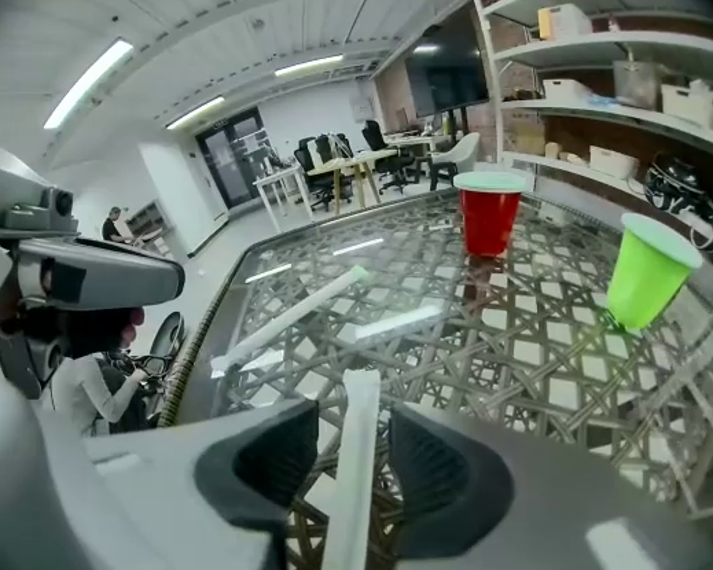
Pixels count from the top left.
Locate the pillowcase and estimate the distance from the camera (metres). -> No pillowcase in view.
